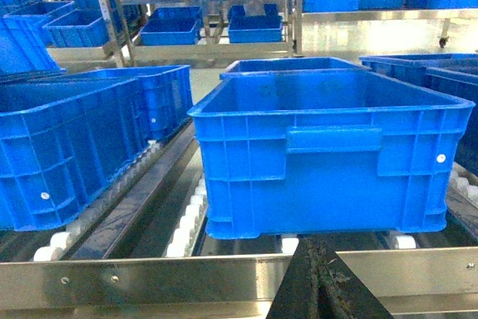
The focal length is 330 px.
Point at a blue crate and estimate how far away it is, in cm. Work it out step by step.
Location: (318, 151)
Edges: (203, 157), (455, 148)
Size in the image = √((455 − 203)² + (157 − 148)²) = 252 px
Physical size ≈ 29.0 cm
Depth = focal length × physical size / size in the image = 330 × 29.0 / 252 = 38.0 cm
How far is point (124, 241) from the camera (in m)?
0.425
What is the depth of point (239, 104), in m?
0.777
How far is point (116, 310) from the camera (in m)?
0.384
